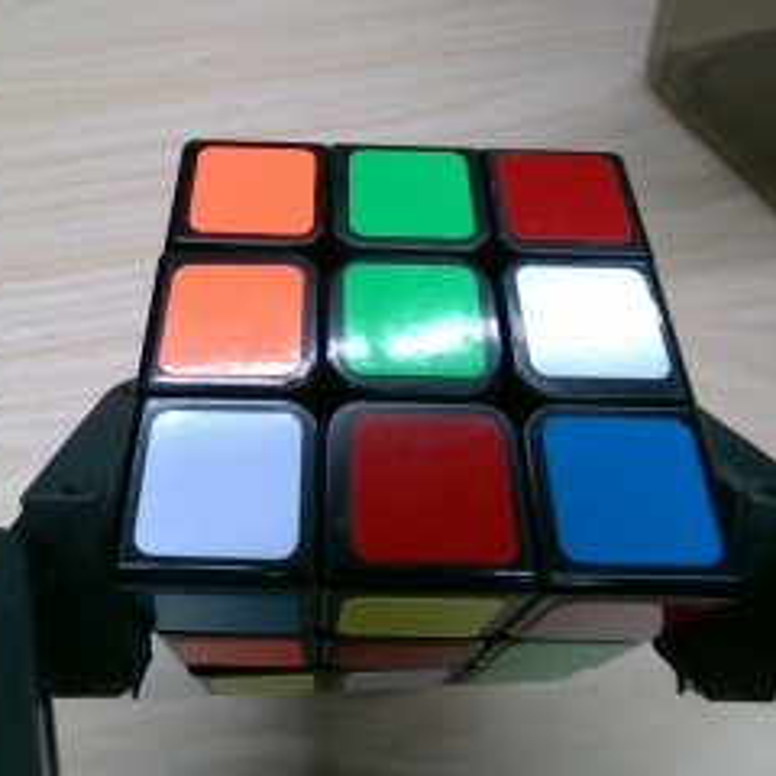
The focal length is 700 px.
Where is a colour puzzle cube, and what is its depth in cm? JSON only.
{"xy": [418, 512], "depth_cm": 6.5}
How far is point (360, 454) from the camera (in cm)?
6.7
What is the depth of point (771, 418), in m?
0.165
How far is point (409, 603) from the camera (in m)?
0.065
